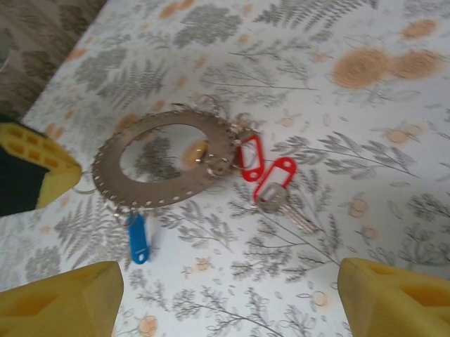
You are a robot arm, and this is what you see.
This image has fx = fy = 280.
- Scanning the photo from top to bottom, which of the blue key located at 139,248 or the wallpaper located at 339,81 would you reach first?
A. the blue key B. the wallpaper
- B. the wallpaper
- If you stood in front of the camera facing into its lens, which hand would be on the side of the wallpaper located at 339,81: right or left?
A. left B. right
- A. left
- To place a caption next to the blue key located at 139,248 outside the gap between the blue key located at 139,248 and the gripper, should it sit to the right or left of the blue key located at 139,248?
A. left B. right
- A. left
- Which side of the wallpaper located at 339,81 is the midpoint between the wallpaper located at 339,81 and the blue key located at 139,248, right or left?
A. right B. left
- B. left
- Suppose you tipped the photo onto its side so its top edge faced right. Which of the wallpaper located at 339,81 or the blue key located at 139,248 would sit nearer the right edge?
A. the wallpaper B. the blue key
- A. the wallpaper
